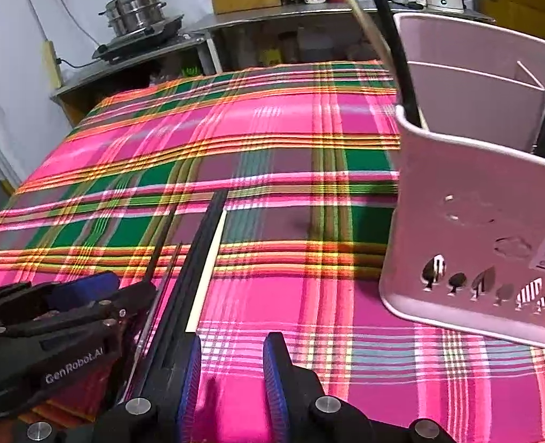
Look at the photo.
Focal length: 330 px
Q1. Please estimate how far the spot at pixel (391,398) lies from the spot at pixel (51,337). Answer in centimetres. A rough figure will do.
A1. approx 16 cm

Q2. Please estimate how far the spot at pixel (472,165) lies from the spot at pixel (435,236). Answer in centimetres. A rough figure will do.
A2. approx 4 cm

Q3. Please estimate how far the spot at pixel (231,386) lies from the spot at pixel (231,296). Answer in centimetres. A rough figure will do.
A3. approx 6 cm

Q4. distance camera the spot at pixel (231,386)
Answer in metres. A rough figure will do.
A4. 0.15 m, roughly.

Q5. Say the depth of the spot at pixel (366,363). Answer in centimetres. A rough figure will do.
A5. 15 cm or so.

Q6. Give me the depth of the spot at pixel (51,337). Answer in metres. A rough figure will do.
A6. About 0.11 m.

